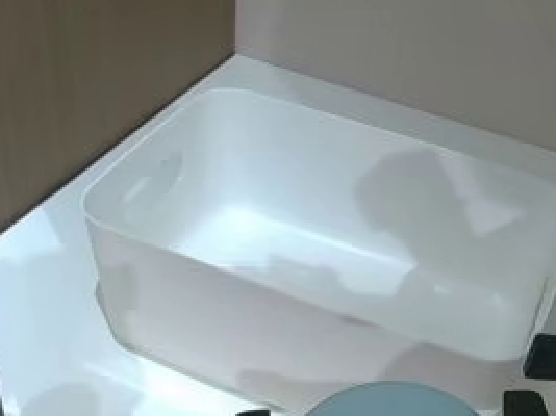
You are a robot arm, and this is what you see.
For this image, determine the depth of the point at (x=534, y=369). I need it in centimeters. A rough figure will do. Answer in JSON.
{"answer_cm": 30}
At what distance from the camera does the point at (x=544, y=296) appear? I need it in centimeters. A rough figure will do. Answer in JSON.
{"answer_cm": 56}
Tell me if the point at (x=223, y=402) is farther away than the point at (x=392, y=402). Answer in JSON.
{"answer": true}
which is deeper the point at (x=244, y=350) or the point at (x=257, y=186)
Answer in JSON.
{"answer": "point at (x=257, y=186)"}
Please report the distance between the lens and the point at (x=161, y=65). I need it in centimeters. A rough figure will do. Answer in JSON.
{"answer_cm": 81}
